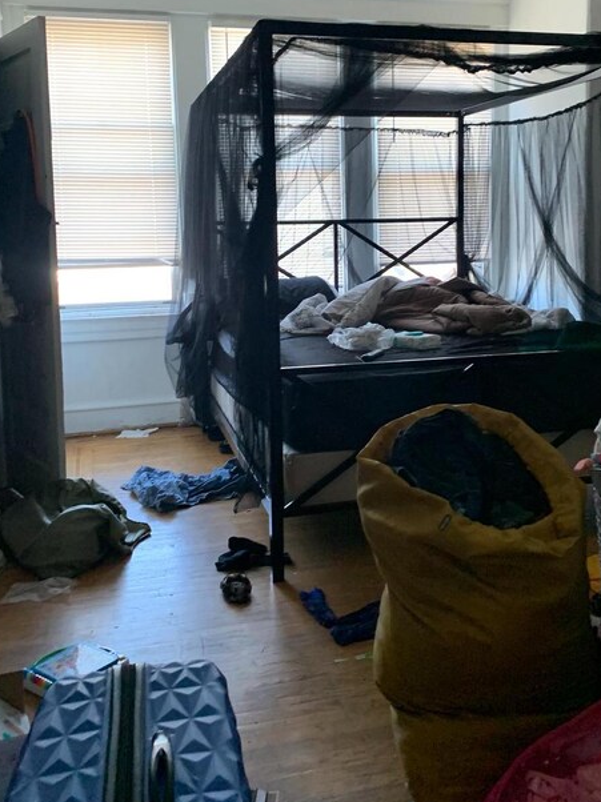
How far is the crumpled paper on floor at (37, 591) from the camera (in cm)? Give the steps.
Opposite edges: (3, 596), (74, 586)
Physical size: about 24.5 cm
Apparent size = sqrt((74 - 3)^2 + (596 - 586)^2) = 72 px
Focal length: about 790 px
Distance from the camera = focal length * physical size / apparent size = 790 * 24.5 / 72 = 268.8 cm
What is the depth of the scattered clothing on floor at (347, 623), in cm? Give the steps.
Opposite edges: (299, 597), (379, 614)
Physical size: about 25.2 cm
Apparent size = sqrt((379 - 299)^2 + (614 - 597)^2) = 82 px
Distance from the camera = focal length * physical size / apparent size = 790 * 25.2 / 82 = 242.8 cm
